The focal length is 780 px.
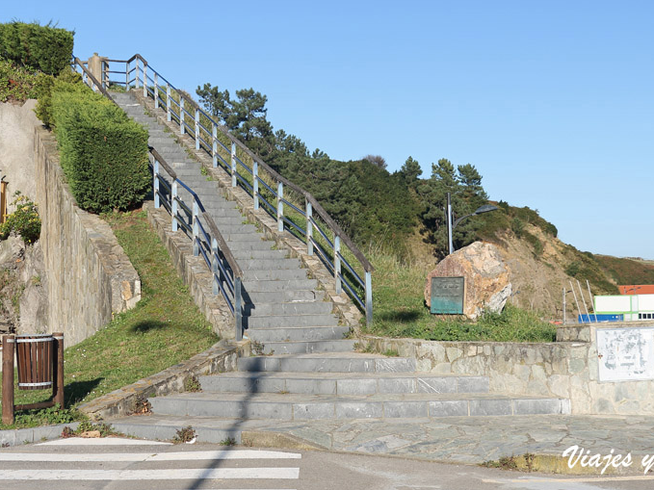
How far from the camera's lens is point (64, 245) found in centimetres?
1756

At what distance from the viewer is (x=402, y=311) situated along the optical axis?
13844mm

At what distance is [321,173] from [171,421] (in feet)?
149

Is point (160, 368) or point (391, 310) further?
point (391, 310)

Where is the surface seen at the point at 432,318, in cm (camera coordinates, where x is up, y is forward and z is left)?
(-121, 1304, -175)

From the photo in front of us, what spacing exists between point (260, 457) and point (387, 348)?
4026 millimetres

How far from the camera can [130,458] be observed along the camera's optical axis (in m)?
7.86

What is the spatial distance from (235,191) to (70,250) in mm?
3939

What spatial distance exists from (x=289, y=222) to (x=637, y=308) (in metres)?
53.7

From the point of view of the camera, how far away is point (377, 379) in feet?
33.4

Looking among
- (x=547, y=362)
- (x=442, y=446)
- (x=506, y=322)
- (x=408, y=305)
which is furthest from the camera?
(x=408, y=305)

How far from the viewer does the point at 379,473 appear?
7330 millimetres

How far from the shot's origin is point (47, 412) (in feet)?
29.9

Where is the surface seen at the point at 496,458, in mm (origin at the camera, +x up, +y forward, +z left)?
(-2066, 7678, -1634)

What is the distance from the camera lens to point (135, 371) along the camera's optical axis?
10950 mm

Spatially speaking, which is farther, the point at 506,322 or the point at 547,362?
the point at 506,322

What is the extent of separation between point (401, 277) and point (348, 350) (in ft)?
17.1

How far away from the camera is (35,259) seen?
68.3ft

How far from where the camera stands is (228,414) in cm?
951

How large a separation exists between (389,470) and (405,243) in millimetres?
53569

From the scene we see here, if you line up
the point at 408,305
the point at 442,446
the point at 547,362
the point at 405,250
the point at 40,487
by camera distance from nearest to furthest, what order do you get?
the point at 40,487 < the point at 442,446 < the point at 547,362 < the point at 408,305 < the point at 405,250

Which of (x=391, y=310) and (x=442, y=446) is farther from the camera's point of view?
(x=391, y=310)

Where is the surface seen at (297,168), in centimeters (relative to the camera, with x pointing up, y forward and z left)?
(526, 5354, 207)
